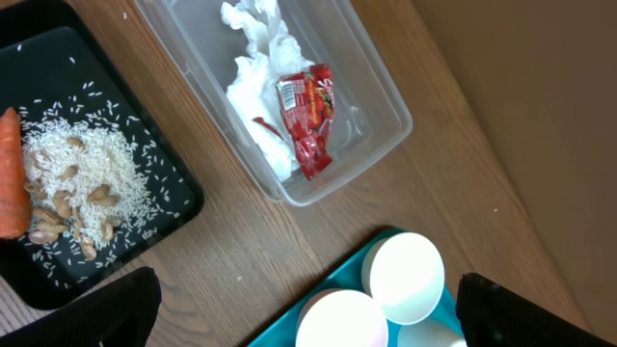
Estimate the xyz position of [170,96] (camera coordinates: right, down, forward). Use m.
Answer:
(-0.169, -0.095, 0.379)

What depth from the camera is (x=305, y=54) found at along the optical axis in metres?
0.442

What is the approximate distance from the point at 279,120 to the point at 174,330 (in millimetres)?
275

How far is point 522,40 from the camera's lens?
426 mm

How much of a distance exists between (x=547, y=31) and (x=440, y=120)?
0.584 feet

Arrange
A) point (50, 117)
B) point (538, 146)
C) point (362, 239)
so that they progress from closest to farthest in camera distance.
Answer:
point (50, 117)
point (362, 239)
point (538, 146)

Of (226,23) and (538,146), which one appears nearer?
(226,23)

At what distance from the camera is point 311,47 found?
0.446 meters

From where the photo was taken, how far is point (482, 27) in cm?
45.9

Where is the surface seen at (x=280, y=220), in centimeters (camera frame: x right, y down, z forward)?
(-3.9, 6.0, 41.3)

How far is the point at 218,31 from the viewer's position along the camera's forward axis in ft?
1.328

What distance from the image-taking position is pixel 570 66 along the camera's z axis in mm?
398

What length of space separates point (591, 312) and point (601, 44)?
49.6 centimetres

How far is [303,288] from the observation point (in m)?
0.416

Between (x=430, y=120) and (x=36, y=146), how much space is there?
1.721 feet

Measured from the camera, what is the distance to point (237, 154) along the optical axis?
0.399 m
